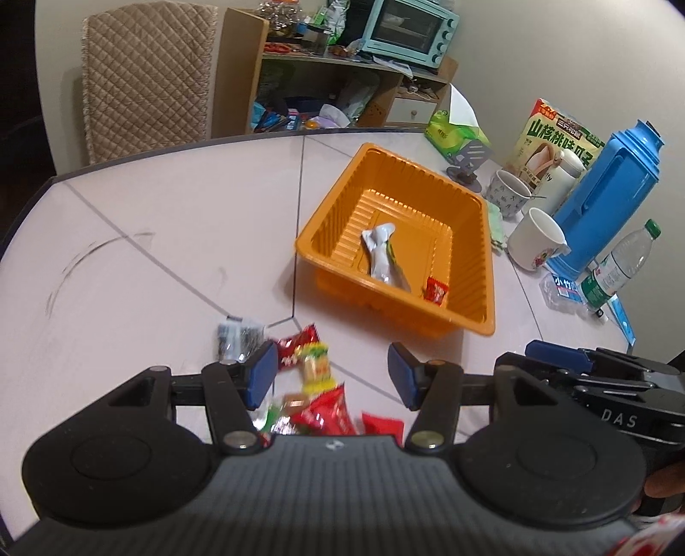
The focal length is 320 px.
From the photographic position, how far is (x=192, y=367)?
25.9cm

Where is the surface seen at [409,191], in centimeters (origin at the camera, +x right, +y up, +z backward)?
(11.8, 12.4, -48.2)

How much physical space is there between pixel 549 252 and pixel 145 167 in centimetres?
65.2

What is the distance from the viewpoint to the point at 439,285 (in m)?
0.374

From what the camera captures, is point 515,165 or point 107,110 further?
point 107,110

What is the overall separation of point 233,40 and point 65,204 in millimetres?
880

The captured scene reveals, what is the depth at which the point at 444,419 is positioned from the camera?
67mm

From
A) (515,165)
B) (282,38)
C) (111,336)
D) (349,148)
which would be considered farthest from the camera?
(282,38)

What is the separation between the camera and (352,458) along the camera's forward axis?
0.055m

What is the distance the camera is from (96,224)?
318mm

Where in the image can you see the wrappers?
(317, 385)

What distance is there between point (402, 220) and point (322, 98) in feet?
3.639

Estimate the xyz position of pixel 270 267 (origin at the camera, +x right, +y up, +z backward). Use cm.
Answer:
(-7.2, 0.4, -35.3)

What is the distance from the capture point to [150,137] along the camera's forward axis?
2.874 ft

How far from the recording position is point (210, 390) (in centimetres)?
8.2

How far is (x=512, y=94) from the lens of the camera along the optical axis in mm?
977

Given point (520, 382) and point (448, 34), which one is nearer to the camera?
point (520, 382)

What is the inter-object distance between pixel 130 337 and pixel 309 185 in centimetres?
32.6
